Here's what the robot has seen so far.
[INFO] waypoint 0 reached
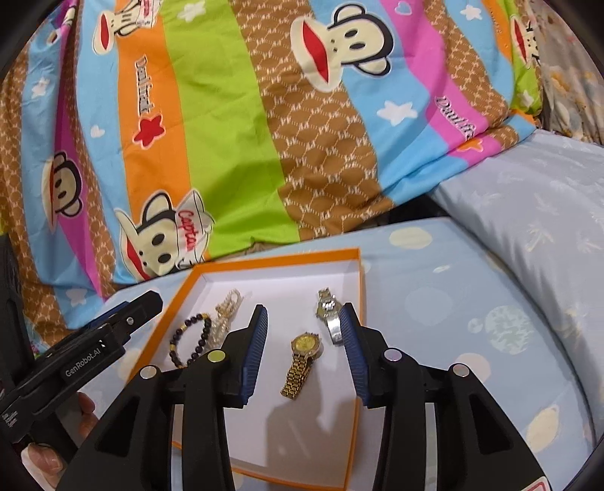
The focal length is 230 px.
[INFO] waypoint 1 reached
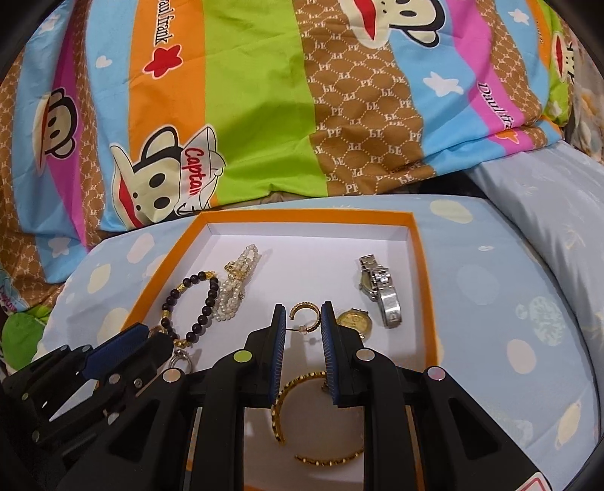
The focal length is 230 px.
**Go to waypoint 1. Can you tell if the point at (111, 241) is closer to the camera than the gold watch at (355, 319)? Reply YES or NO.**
NO

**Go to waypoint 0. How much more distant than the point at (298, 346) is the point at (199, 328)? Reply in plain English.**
5.6 cm behind.

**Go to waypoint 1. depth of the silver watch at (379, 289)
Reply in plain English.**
15.0 cm or so.

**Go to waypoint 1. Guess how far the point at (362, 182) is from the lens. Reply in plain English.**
About 28.1 cm from the camera.

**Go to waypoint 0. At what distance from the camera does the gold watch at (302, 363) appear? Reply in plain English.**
I'd estimate 16.8 cm.

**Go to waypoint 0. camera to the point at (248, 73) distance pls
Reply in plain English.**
Looks like 31.1 cm.

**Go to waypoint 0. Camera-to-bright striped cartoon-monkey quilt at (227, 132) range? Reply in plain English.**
About 32.2 cm.

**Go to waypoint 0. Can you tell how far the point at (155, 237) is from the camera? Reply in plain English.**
Its depth is about 35.0 cm.

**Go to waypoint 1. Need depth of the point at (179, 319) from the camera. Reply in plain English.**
The depth is 17.1 cm.

